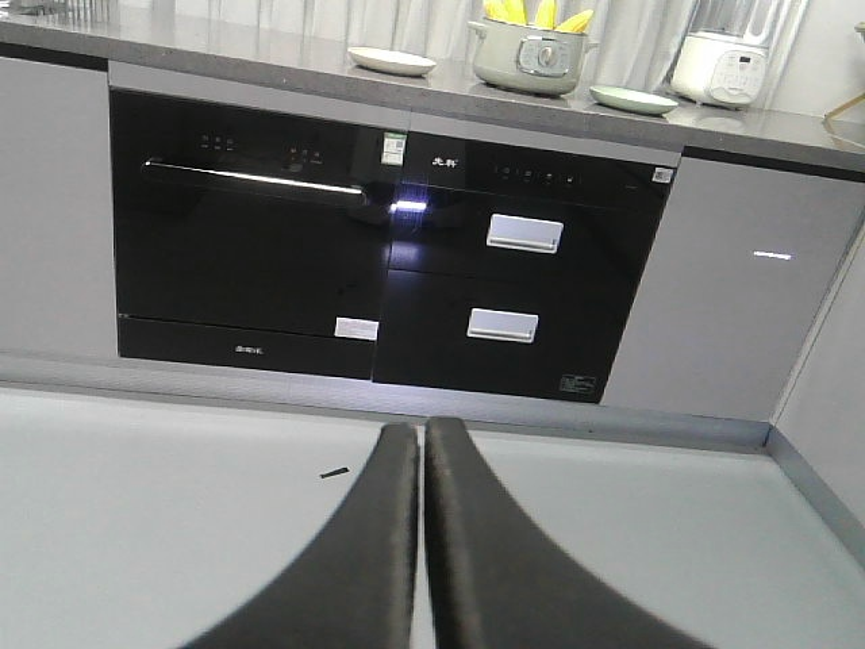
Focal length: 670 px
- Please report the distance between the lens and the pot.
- About 1.40 m.
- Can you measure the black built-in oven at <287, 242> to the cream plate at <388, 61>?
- 0.44 m or so.
